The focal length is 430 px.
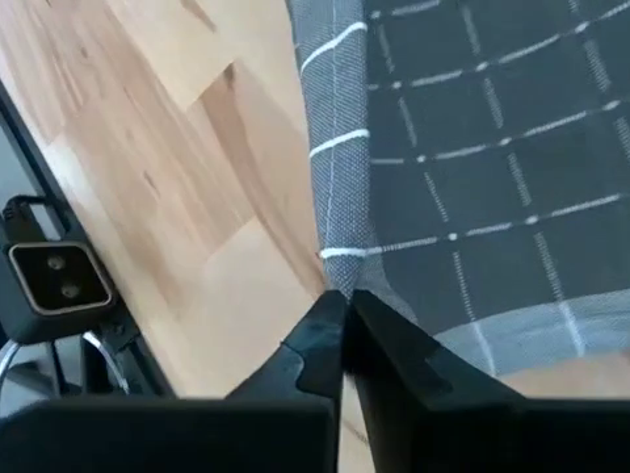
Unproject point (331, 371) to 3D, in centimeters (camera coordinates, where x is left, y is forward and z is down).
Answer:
(-0.2, 6.4, 2.0)

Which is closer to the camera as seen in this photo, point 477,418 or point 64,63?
point 477,418

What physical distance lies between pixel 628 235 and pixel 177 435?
0.570 ft

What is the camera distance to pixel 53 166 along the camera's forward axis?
263mm

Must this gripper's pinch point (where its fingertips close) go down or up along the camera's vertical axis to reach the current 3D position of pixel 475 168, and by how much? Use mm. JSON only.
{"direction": "up", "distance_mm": 46}

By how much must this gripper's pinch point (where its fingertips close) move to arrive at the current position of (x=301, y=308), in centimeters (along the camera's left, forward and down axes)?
(1.6, 8.8, 1.5)

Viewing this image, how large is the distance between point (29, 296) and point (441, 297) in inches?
7.37

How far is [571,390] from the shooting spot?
16.0 centimetres

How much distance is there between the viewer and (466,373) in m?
0.065

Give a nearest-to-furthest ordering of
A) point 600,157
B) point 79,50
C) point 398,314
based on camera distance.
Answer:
point 398,314, point 600,157, point 79,50

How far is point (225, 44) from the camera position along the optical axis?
0.217 meters

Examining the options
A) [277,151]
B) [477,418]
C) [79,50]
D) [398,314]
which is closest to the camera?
[477,418]

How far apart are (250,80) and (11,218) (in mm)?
155

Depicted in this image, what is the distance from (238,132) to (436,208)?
0.105m

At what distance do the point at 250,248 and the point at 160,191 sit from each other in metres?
0.065

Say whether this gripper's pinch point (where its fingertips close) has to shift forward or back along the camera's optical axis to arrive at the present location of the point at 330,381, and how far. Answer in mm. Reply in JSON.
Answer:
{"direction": "back", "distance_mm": 48}

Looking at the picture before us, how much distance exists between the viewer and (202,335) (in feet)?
0.721

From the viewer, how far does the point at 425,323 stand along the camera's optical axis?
0.563 ft

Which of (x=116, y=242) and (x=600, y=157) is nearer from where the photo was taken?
(x=600, y=157)

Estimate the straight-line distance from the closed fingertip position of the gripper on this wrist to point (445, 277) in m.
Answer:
0.076

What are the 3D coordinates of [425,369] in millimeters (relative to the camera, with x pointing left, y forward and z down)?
(-17, 66, 21)

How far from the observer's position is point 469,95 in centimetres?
17.3

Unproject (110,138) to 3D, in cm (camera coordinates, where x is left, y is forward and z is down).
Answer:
(12.0, 24.6, -5.7)

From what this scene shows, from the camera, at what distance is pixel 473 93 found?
0.566 ft

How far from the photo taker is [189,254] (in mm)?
223

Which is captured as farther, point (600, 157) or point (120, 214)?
point (120, 214)
